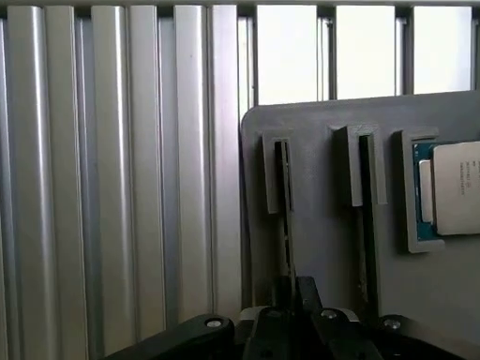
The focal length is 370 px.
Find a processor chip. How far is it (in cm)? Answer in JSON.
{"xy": [472, 172], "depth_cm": 16.9}
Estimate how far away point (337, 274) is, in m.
0.183
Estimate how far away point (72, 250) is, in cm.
18.4
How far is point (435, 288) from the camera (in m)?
0.185
